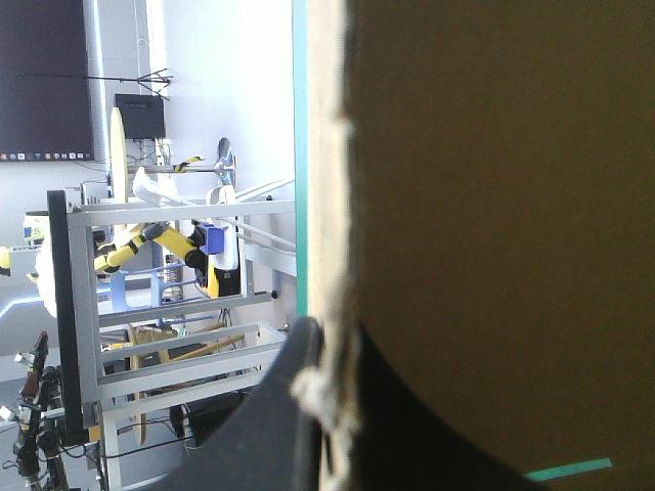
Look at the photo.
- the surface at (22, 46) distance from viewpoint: 160 inches
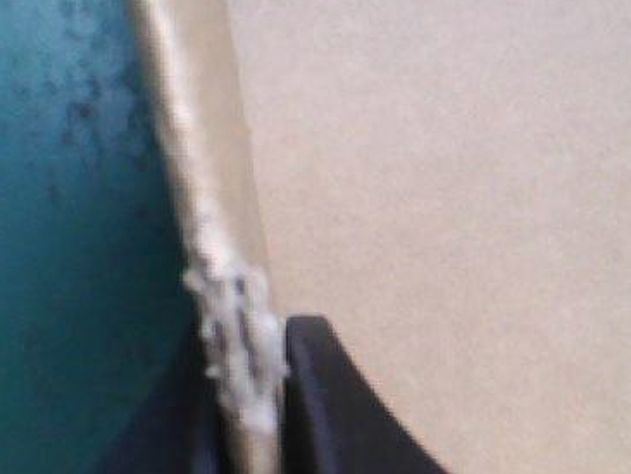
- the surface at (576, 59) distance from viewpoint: 8 inches
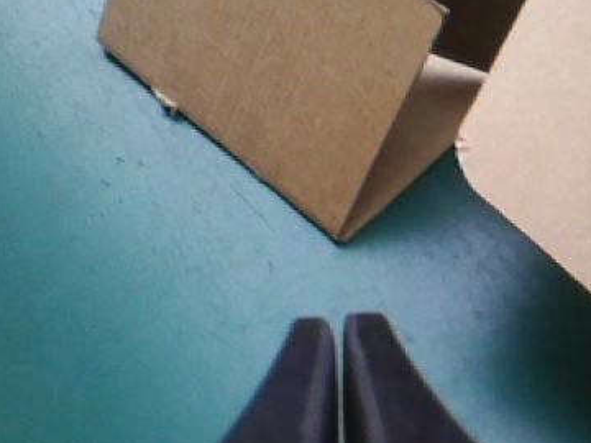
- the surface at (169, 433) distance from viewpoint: 11 inches
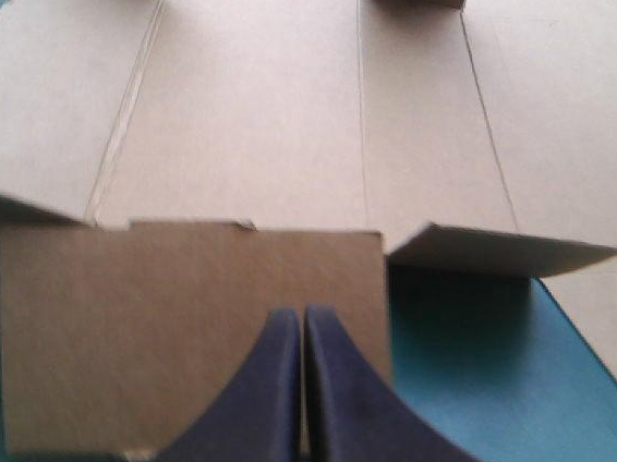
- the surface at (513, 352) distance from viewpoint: 12 inches
